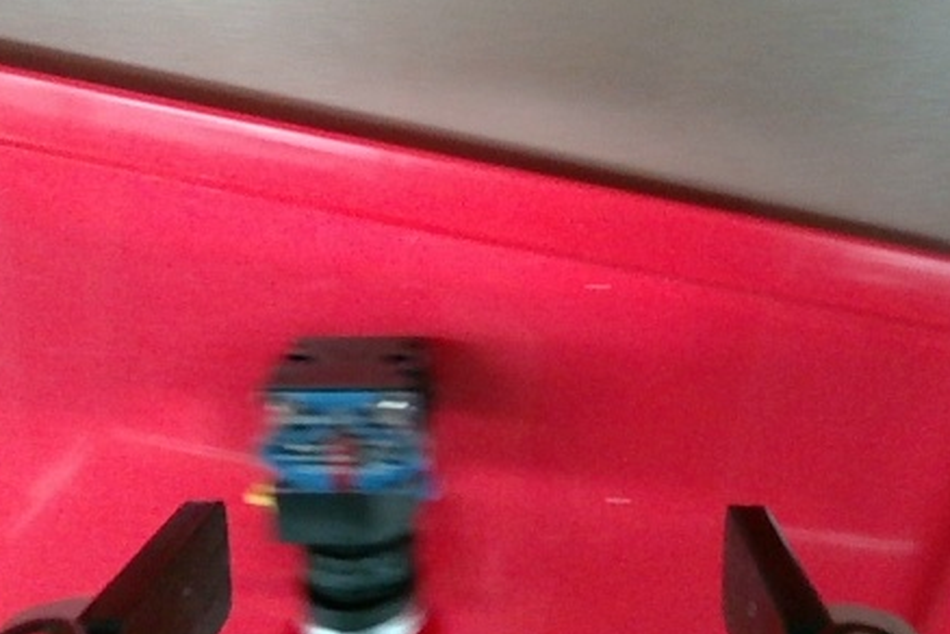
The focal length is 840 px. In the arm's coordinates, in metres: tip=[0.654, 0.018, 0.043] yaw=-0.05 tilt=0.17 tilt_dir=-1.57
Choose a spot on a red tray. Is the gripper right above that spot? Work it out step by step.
Red tray: pixel (76, 270)
Where the gripper would land: (485, 438)
Offset right in the picture: about -0.094 m
Offset up in the picture: about 0.047 m
Picture right, in the arm's axes = (cos(yaw), sin(yaw)) = (cos(-0.05), sin(-0.05)) = (0.999, -0.050)
Picture up, in the arm's axes = (-sin(yaw), cos(yaw)) = (0.050, 0.999)
Move = offset right * picture right + offset up * picture up = -0.094 * (0.999, -0.050) + 0.047 * (0.050, 0.999) = (-0.092, 0.052) m
Target = tip + move = (0.654, 0.018) + (-0.092, 0.052) = (0.562, 0.070) m
Distance to move = sqrt((-0.092)^2 + 0.052^2) = 0.106 m
Lined up (within 0.02 m)? 0.106 >= 0.02, so no
